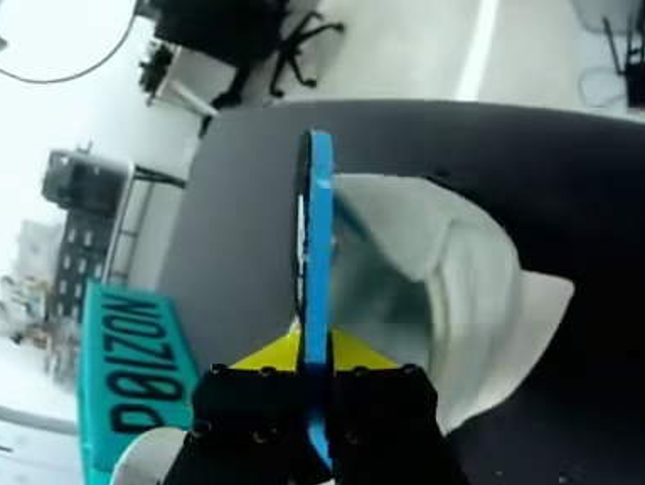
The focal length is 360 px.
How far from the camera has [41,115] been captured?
1917 millimetres

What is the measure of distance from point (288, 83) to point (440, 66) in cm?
118.0

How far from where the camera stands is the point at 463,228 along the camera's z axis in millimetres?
119

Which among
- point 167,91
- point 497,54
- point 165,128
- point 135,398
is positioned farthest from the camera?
point 165,128

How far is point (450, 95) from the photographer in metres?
1.12

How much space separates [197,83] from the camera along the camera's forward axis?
241.6 centimetres

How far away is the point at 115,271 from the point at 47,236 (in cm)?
71.3

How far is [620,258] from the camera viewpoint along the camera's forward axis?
12.1 centimetres

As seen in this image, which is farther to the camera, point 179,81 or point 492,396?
point 179,81

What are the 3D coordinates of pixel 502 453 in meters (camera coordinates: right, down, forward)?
(0.091, 0.112, 0.143)

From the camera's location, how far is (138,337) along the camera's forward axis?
466 mm

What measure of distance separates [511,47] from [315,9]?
169.4cm

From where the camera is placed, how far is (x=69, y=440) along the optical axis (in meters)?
2.43

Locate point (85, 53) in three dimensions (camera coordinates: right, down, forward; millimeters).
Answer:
(-1785, -1347, 1930)

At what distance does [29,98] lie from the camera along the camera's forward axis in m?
1.82

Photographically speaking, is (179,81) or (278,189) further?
(179,81)

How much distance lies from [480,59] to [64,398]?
418.7 centimetres
